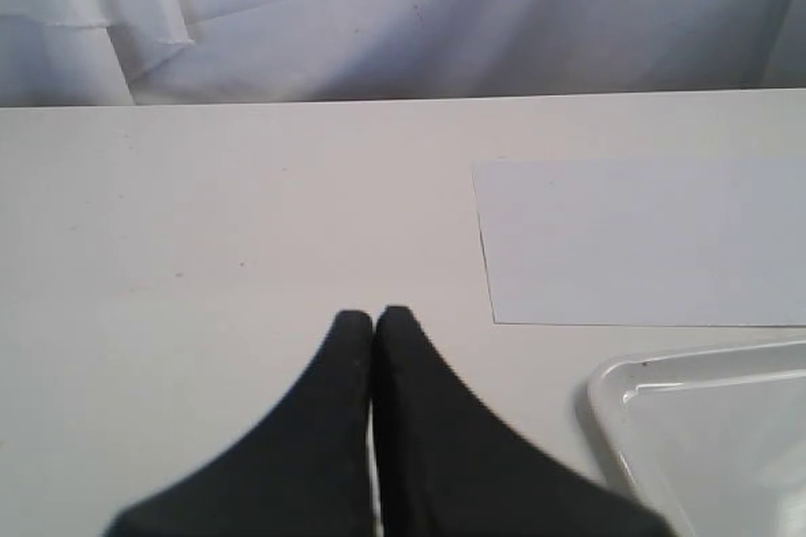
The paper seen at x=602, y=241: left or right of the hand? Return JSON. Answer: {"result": "right"}
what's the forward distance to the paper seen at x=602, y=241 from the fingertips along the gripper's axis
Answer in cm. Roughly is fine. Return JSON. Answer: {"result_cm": 35}
